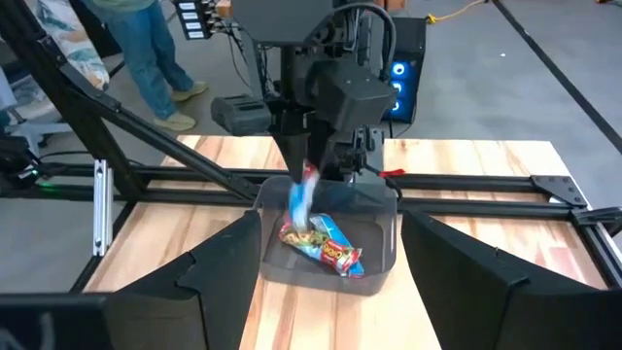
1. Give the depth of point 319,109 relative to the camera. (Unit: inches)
10.5 in
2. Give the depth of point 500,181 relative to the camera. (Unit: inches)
20.3 in
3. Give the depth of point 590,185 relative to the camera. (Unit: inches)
60.9 in
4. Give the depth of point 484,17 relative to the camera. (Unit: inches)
119.3 in
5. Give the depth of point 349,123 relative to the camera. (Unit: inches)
9.5 in
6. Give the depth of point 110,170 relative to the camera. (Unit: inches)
20.0 in
